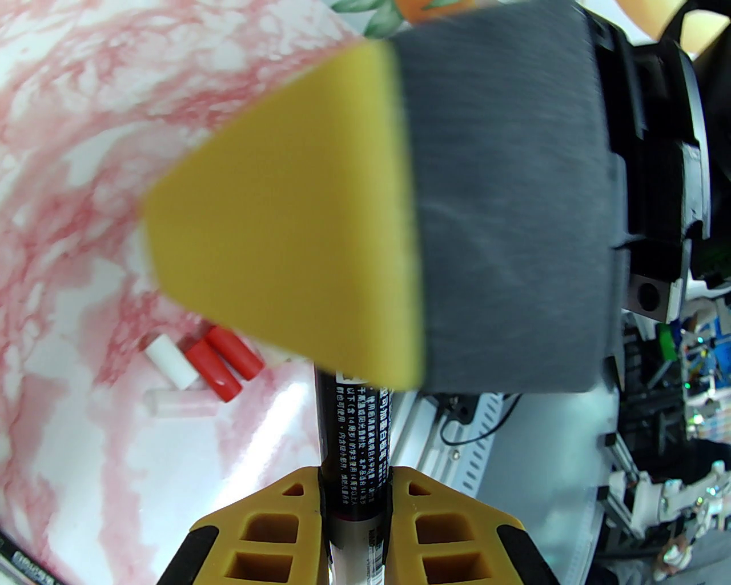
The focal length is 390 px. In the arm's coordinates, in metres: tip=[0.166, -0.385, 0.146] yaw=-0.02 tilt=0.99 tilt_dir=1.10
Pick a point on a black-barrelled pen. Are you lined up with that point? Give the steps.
Black-barrelled pen: at (354, 423)
Spot straight below the gripper: (200, 448)
Error right in the picture ≈ -0.013 m (measured parallel to the ground, though from here the point appears right of the landing spot)
Error up in the picture ≈ 0.012 m
Picture right, in the arm's axes = (cos(yaw), sin(yaw)) = (cos(-0.02), sin(-0.02)) = (1.000, -0.020)
Picture up, in the arm's axes = (-sin(yaw), cos(yaw)) = (0.020, 1.000)
Move = error right · picture right + error up · picture up = -0.013 · (1.000, -0.020) + 0.012 · (0.020, 1.000) = (-0.013, 0.012) m
Target = tip + move = (0.166, -0.385) + (-0.013, 0.012) = (0.153, -0.373) m
Distance to move = √((-0.013)² + 0.012²) = 0.018 m
Lined up (within 0.02 m)? 0.018 < 0.02, so yes
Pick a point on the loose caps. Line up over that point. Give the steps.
Loose caps: at (217, 371)
Spot straight below the gripper: (200, 448)
Error right in the picture ≈ 0.004 m
Error up in the picture ≈ 0.045 m
Picture right, in the arm's axes = (cos(yaw), sin(yaw)) = (cos(-0.02), sin(-0.02)) = (1.000, -0.020)
Picture up, in the arm's axes = (-sin(yaw), cos(yaw)) = (0.020, 1.000)
Move = error right · picture right + error up · picture up = 0.004 · (1.000, -0.020) + 0.045 · (0.020, 1.000) = (0.005, 0.045) m
Target = tip + move = (0.166, -0.385) + (0.005, 0.045) = (0.171, -0.340) m
Distance to move = √(0.005² + 0.045²) = 0.045 m
Lined up before moving (within 0.02 m)? 0.045 ≥ 0.02, so no
